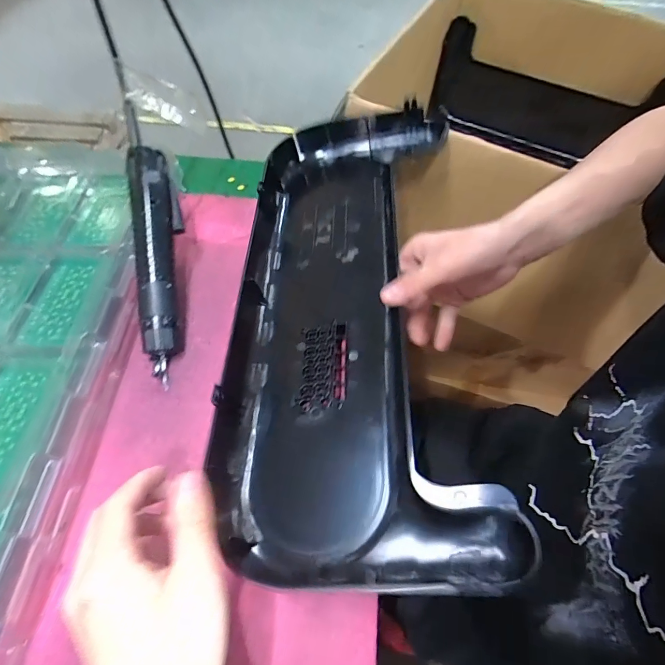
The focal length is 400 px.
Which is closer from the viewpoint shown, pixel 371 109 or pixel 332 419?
pixel 332 419

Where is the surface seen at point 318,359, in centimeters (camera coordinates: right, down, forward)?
(-1.2, 2.5, 34.5)

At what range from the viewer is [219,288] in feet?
1.365

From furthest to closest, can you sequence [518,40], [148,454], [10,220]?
[518,40]
[10,220]
[148,454]

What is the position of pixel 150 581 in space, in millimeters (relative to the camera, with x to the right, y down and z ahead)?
(-89, 123, 191)

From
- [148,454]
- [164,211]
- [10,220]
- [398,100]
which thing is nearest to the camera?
[148,454]

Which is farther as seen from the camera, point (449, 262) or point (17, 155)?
point (17, 155)

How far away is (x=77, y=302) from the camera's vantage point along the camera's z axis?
1.238 ft

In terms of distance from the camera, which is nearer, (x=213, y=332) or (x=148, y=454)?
(x=148, y=454)

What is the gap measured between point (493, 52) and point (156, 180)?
32.45 inches

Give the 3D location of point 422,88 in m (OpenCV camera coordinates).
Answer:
(0.236, -0.628, 1.064)

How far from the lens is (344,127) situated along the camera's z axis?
488 mm

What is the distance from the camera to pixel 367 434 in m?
0.302

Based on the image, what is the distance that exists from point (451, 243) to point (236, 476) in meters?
0.260

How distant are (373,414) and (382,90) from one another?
102.3 centimetres

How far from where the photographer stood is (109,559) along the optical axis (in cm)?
19.7

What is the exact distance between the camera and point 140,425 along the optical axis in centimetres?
34.0

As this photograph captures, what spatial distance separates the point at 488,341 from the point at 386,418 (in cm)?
53.2

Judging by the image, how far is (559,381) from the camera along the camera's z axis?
895mm

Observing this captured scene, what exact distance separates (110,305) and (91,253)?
3.30 inches

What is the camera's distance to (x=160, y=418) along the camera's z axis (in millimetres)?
343

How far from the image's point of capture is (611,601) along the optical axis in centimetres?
24.6

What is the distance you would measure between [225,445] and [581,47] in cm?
100.3
